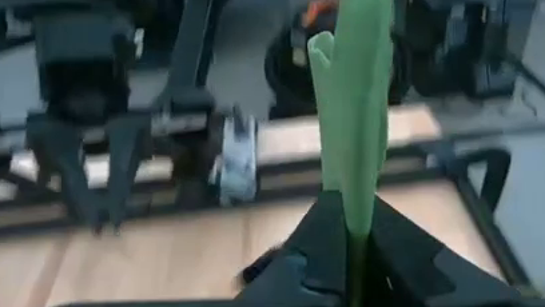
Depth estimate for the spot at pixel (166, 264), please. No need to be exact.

56 centimeters

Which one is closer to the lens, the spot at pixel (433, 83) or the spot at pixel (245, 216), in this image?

the spot at pixel (245, 216)

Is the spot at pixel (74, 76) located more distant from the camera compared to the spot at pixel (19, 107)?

no

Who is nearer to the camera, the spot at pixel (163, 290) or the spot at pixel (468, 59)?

the spot at pixel (163, 290)

